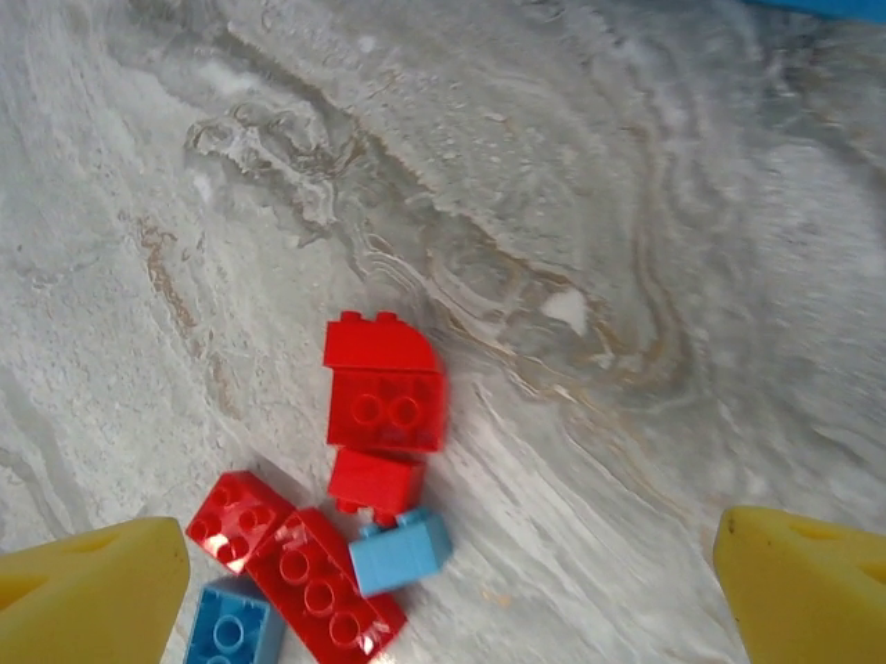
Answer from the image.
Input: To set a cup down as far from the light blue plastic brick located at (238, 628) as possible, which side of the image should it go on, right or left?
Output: right
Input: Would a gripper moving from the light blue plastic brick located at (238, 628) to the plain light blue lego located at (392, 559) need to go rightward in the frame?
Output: yes
